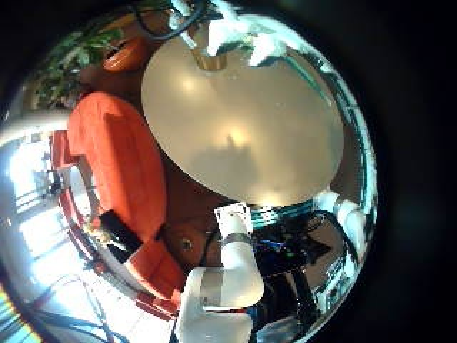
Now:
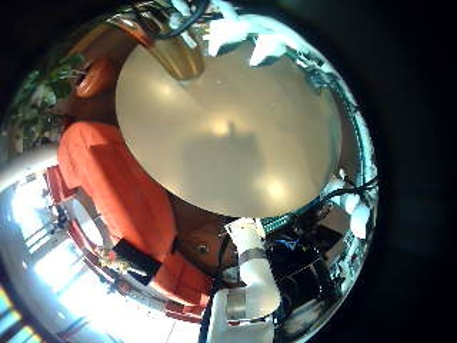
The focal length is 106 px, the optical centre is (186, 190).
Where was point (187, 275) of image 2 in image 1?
[165, 266]
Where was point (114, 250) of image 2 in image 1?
[100, 218]
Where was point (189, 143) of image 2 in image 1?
[199, 121]
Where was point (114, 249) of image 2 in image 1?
[101, 217]
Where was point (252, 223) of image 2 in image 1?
[241, 213]
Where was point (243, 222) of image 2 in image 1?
[233, 209]
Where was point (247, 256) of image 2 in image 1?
[232, 238]
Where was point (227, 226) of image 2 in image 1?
[217, 211]
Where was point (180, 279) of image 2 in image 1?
[157, 268]
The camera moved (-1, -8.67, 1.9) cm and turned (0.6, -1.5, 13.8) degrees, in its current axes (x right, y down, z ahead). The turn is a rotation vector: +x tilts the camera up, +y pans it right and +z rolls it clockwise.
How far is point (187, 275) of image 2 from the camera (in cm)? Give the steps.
Match in image 1: (165, 266)
Lens distortion: too large to triangulate
Estimated depth ≈ 128.3 cm
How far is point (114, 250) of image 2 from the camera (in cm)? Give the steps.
Match in image 1: (100, 218)
Lens distortion: too large to triangulate
Estimated depth ≈ 62.2 cm
